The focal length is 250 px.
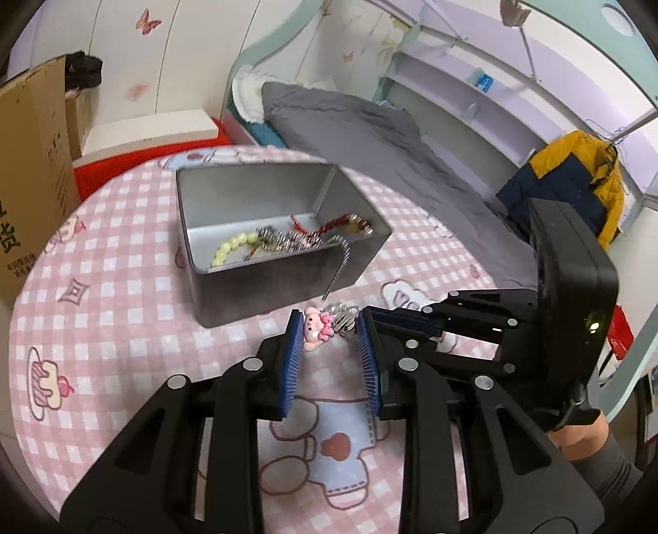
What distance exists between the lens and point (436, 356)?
124 millimetres

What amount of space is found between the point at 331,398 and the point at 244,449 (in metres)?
0.122

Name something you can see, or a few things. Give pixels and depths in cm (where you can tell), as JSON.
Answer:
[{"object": "grey bed", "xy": [370, 136], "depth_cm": 111.5}, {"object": "dark red bead strand", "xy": [341, 222]}, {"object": "grey metal box", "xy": [285, 226]}, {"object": "small pink cartoon charm", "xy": [316, 332], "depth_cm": 12.4}, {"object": "pale yellow bead bracelet", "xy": [232, 247]}, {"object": "cardboard carton", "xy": [33, 164]}]

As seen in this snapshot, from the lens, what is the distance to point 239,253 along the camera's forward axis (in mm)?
202

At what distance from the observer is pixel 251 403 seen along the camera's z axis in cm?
6.2

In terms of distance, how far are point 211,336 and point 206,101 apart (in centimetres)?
135.0

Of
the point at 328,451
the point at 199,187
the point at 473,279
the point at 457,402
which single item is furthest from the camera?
the point at 473,279

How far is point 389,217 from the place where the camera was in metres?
0.329

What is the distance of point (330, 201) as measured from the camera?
24.1cm

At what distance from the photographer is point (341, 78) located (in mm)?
1391

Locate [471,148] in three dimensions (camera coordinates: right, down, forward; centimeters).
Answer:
(87.6, -65.4, 132.3)

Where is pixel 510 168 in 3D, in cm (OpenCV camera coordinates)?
(104.8, -49.3, 115.0)

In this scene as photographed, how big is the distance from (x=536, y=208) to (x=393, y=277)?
168mm

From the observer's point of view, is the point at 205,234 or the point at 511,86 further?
the point at 511,86

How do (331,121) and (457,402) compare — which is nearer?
(457,402)

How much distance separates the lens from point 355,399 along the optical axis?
0.156 m

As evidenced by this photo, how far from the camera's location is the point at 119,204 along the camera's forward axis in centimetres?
17.9

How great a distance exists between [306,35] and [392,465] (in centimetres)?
162.1
